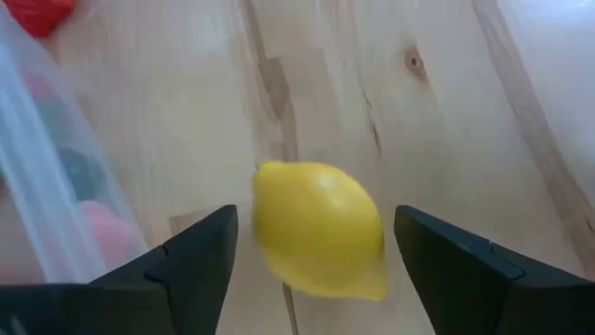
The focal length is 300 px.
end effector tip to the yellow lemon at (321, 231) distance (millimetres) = 19
